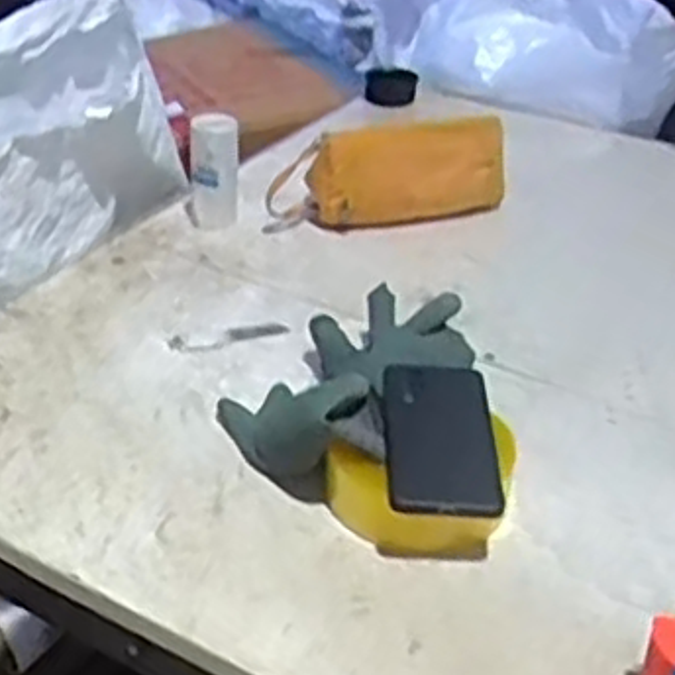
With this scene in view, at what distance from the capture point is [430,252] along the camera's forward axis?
1244mm

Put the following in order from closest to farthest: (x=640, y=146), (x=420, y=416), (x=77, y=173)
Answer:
1. (x=420, y=416)
2. (x=77, y=173)
3. (x=640, y=146)

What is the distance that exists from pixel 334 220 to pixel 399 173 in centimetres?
8.7

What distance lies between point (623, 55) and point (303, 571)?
4.140 ft

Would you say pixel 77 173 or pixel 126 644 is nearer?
pixel 126 644

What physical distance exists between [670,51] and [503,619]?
1307 millimetres

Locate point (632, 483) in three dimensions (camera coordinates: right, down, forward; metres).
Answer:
(0.229, 0.113, 0.874)

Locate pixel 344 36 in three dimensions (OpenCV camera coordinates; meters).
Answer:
(0.016, -0.723, 2.684)

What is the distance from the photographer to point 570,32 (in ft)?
5.864

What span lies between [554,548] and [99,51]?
33.26 inches

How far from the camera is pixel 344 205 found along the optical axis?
117.8 centimetres

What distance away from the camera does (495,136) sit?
1283 millimetres

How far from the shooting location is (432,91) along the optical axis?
169.7cm

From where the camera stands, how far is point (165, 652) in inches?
27.89

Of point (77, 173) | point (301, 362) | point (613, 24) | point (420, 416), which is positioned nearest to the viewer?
point (420, 416)

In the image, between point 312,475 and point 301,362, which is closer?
point 312,475

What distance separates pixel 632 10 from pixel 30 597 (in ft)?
4.776

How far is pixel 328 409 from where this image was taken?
2.589ft

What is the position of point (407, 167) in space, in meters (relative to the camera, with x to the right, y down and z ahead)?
(0.075, -0.183, 1.207)

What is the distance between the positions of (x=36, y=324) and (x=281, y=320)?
8.77 inches

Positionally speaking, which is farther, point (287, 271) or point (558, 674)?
point (287, 271)

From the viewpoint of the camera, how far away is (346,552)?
30.66 inches

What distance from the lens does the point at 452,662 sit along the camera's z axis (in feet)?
2.330
